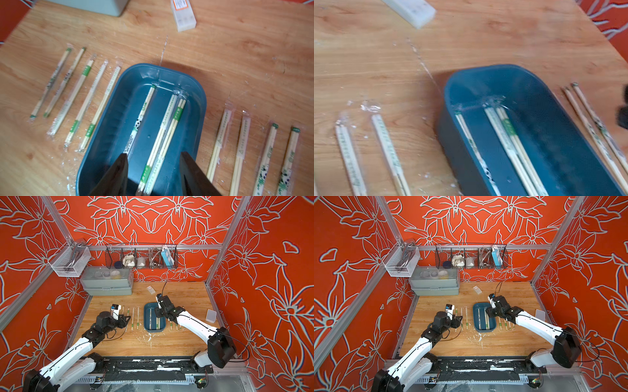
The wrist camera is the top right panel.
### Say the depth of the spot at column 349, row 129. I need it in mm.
264mm

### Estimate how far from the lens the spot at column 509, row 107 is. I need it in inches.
15.4in

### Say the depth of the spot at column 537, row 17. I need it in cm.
64.4cm

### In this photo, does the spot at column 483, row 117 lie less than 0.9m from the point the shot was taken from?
yep

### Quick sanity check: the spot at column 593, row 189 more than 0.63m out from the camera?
nope

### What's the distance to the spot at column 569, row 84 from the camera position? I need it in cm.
52.9cm

